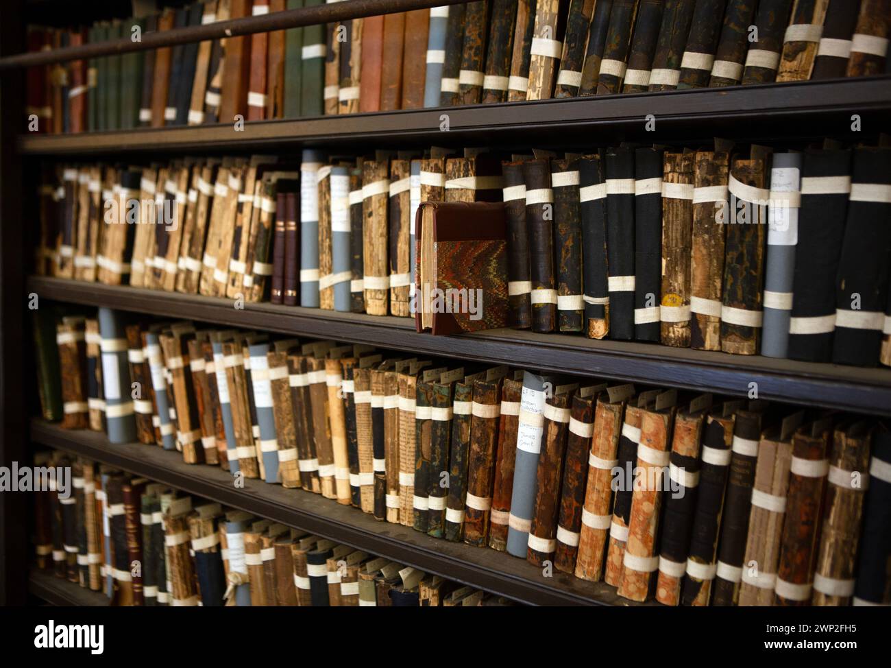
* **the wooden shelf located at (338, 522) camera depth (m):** 1.85
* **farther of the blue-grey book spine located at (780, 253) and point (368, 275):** point (368, 275)
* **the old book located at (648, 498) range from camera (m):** 1.52
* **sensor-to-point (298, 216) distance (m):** 1.94
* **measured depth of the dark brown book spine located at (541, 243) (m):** 1.62
